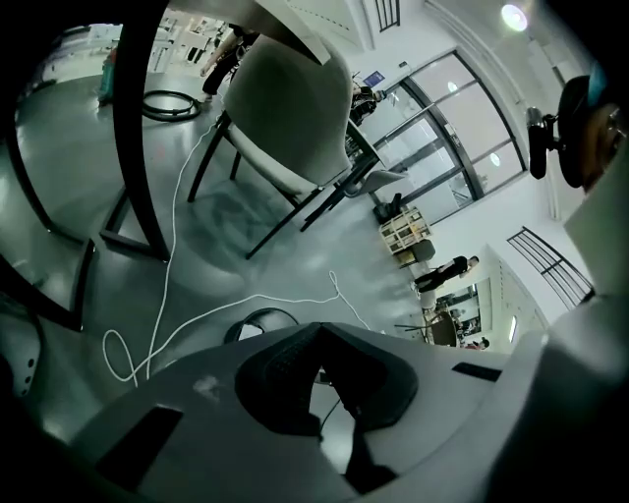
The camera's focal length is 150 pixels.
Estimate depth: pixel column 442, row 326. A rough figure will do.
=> 1428 mm.
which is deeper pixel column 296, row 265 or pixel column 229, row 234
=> Pixel column 296, row 265.
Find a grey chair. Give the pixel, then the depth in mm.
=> column 295, row 117, 235 mm
